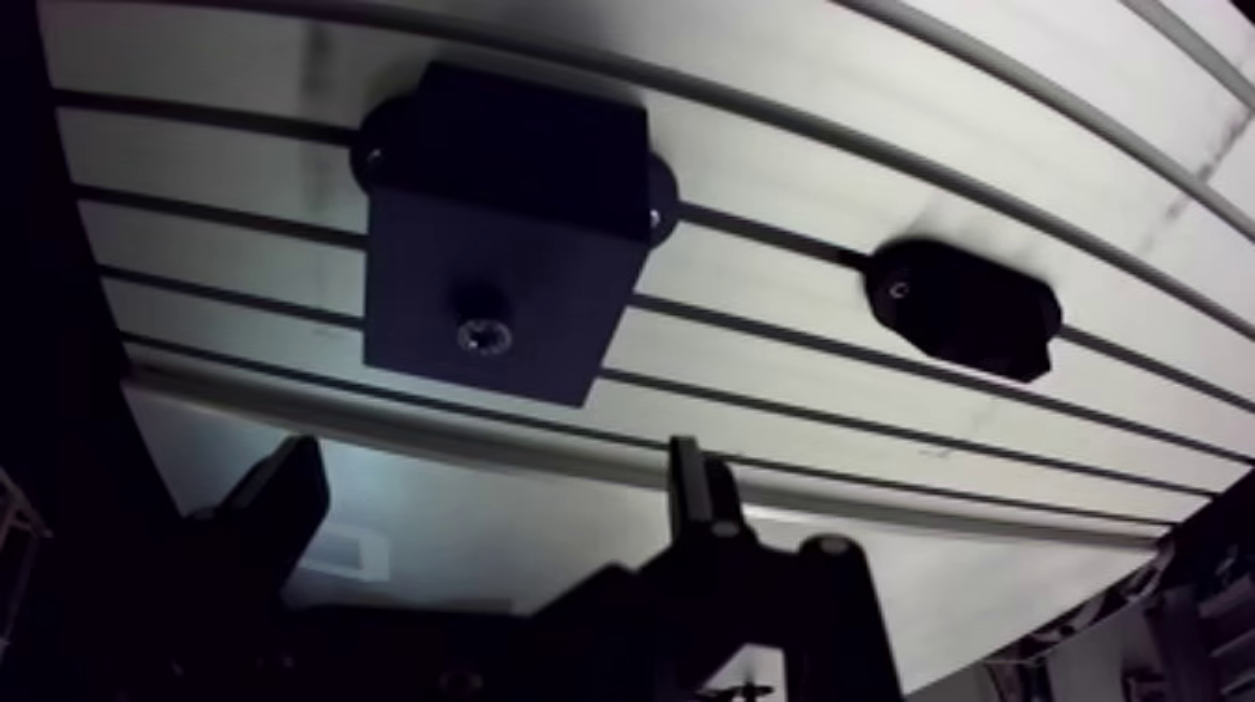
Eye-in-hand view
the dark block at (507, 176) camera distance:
7.2 in
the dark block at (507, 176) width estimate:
2.9 in
